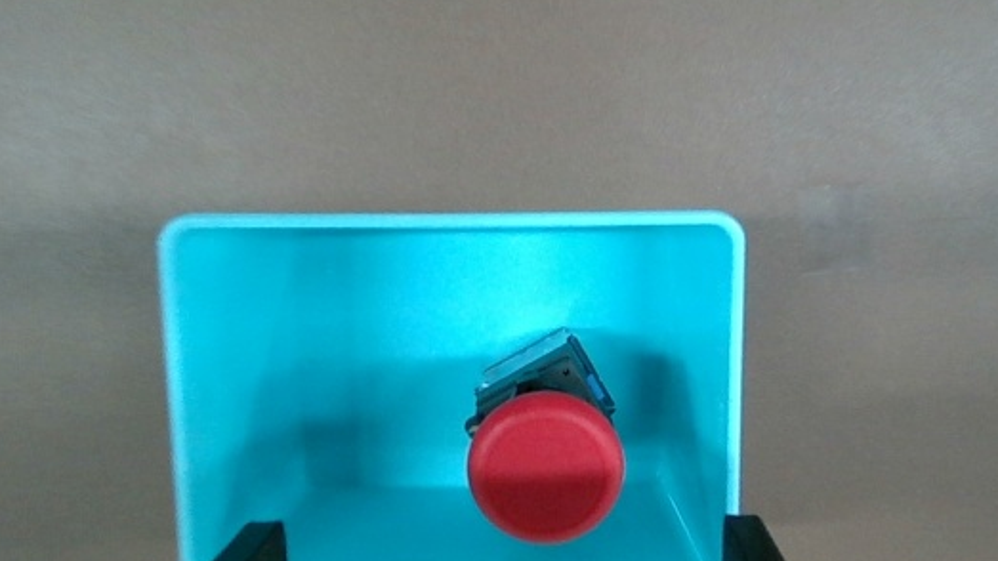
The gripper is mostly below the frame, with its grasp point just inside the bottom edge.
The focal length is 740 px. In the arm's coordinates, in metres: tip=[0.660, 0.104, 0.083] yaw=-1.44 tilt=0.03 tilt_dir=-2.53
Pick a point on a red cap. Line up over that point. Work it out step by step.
Red cap: at (546, 472)
Where the gripper would land: (511, 508)
Gap right in the picture ≈ 0.008 m
Gap up in the picture ≈ 0.009 m
Picture right, in the arm's axes = (cos(yaw), sin(yaw)) = (cos(-1.44), sin(-1.44)) = (0.130, -0.991)
Picture up, in the arm's axes = (-sin(yaw), cos(yaw)) = (0.991, 0.130)
Move = gap right × picture right + gap up × picture up = 0.008 × (0.130, -0.991) + 0.009 × (0.991, 0.130) = (0.010, -0.007) m
Goal = tip + move = (0.660, 0.104) + (0.010, -0.007) = (0.670, 0.097) m
Length of the move = √(0.010² + (-0.007)²) = 0.012 m
Already lined up (within 0.02 m)? 0.012 < 0.02, so yes
